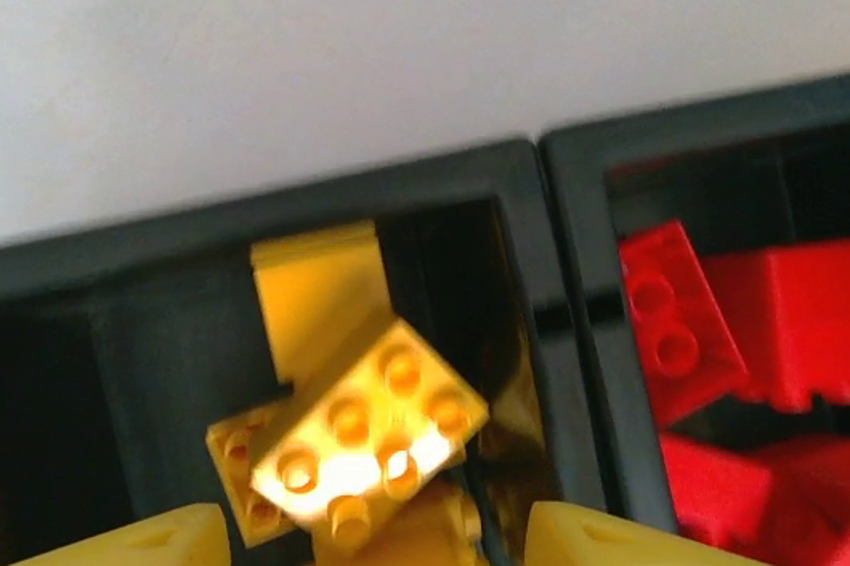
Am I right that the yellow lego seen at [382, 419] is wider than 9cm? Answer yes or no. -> No
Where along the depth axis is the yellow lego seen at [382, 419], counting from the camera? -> 14.0cm
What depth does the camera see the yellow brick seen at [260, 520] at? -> 15.8cm
